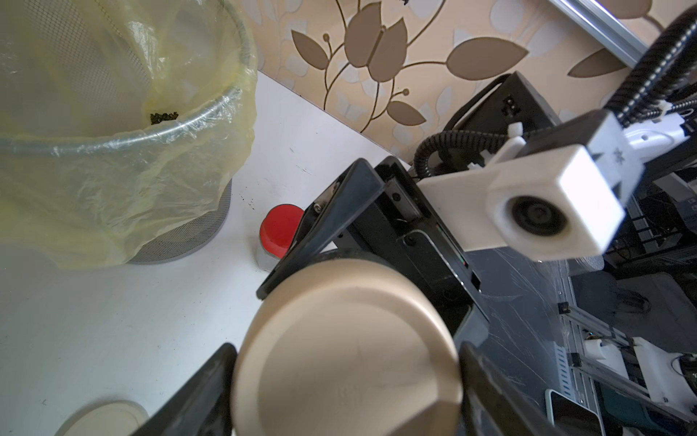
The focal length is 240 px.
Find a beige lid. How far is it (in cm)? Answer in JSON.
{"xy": [347, 351], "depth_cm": 8.1}
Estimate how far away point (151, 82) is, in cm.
29.9
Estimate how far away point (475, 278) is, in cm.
16.7
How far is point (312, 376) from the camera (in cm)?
8.0
